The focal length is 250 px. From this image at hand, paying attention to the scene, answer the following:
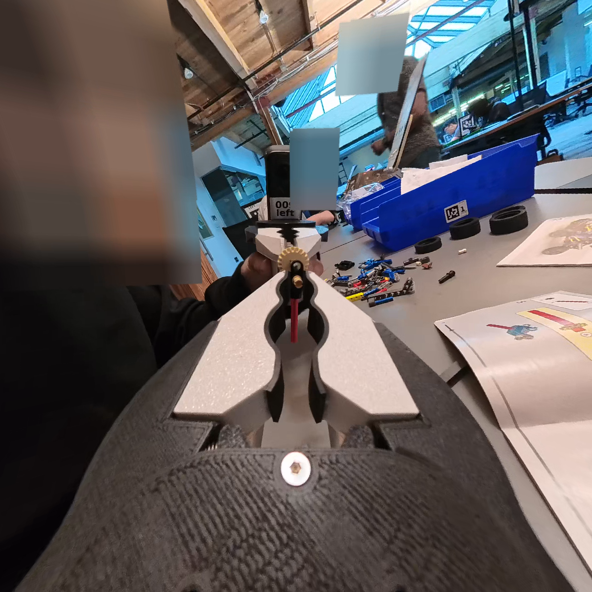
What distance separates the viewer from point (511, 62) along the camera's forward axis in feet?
13.513

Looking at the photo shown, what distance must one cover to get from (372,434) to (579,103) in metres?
8.438

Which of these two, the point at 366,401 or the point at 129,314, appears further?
the point at 129,314

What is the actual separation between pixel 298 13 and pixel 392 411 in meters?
5.440

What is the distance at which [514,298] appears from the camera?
23.7cm

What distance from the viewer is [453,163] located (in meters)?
0.603

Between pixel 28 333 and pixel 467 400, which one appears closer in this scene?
pixel 467 400

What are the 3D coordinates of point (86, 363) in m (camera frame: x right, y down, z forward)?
(-0.217, 0.070, 0.258)

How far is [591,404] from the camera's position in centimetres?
12.9

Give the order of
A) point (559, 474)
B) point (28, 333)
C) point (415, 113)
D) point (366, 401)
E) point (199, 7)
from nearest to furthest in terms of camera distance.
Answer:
point (366, 401)
point (559, 474)
point (28, 333)
point (415, 113)
point (199, 7)

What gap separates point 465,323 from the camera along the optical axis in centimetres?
22.1

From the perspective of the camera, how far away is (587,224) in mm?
288

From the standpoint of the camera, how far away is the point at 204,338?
3.40 inches

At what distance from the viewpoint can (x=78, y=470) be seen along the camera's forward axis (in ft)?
0.700

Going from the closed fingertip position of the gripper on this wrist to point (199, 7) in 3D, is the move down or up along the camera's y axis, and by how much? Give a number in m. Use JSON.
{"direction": "up", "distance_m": 2.987}

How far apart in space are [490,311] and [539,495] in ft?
0.500

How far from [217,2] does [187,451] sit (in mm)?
4679

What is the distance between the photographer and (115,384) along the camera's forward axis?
0.901ft

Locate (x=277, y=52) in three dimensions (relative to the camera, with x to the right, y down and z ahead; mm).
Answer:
(-303, -4079, 4167)

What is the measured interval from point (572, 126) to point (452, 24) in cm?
299.6

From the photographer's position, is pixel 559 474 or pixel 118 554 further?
pixel 559 474

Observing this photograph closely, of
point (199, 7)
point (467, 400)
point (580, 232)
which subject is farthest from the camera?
point (199, 7)

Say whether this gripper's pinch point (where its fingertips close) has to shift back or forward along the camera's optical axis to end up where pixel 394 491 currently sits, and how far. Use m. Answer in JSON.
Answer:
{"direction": "back", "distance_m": 0.106}

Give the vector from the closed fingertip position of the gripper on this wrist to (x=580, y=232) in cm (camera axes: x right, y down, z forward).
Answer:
(32.2, -5.7, 12.9)

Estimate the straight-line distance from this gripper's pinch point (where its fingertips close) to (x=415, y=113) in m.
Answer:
2.018

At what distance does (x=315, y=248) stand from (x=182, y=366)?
0.541 ft

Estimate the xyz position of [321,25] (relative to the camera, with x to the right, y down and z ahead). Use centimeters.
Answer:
(36.5, -392.4, 360.6)
